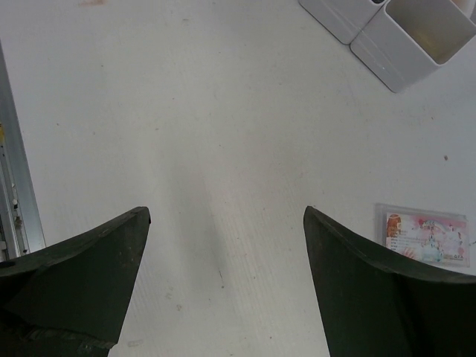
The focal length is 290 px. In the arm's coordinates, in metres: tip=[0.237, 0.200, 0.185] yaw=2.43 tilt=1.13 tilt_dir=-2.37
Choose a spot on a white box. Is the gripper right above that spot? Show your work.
White box: pixel (405, 37)
Spot straight below the gripper: (203, 233)
Gap right in the picture ≈ 0.208 m
Gap up in the picture ≈ 0.209 m
Picture right, in the arm's axes = (cos(yaw), sin(yaw)) = (cos(2.43), sin(2.43)) = (-0.757, 0.653)
Picture up, in the arm's axes = (-sin(yaw), cos(yaw)) = (-0.653, -0.757)
Move = gap right * picture right + gap up * picture up = 0.208 * (-0.757, 0.653) + 0.209 * (-0.653, -0.757) = (-0.294, -0.022) m
New position = tip + move = (0.237, 0.200) + (-0.294, -0.022) = (-0.057, 0.178) m
Length of the move = sqrt((-0.294)^2 + (-0.022)^2) = 0.295 m
Lined up (within 0.02 m)? 0.295 >= 0.02, so no
